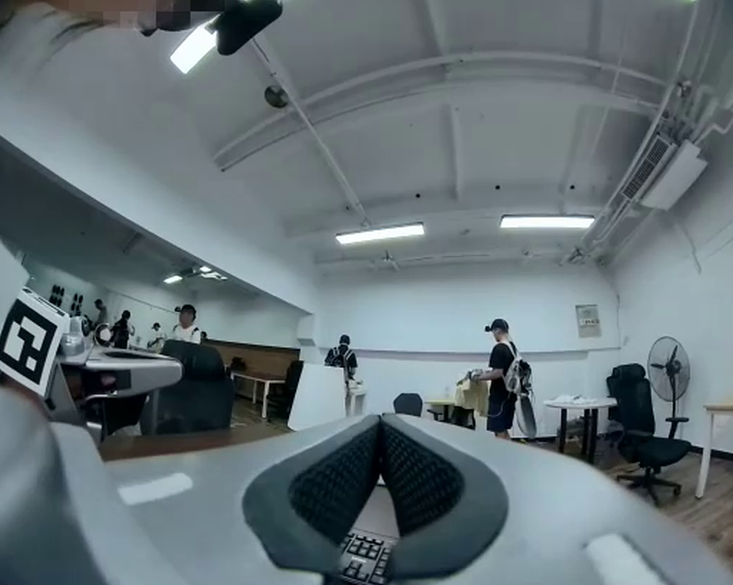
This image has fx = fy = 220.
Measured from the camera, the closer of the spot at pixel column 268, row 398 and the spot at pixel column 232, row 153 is the spot at pixel column 232, row 153.
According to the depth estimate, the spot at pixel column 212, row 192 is 2.50 m from the camera.
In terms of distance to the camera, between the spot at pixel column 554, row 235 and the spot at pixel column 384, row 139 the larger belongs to the spot at pixel column 554, row 235.
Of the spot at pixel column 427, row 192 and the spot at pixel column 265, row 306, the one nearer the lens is the spot at pixel column 427, row 192.
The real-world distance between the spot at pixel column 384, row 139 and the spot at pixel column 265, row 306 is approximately 4.59 m.
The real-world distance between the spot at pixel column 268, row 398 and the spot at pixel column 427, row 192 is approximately 4.74 m.
